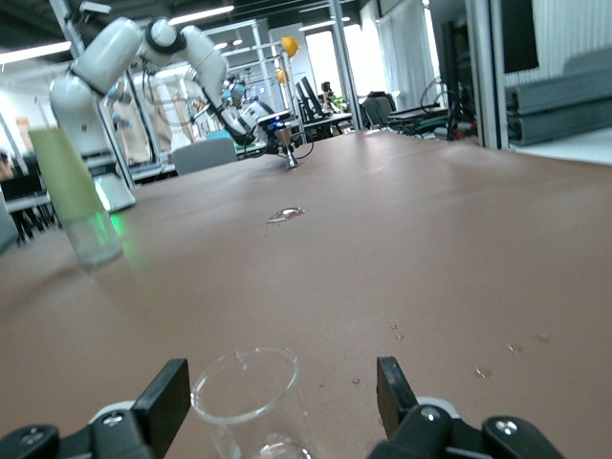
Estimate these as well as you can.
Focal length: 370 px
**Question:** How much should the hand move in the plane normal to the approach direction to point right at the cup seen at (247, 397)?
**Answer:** left: 1.1 inches, down: 2.1 inches

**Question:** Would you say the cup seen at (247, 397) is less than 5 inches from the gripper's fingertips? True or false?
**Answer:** true

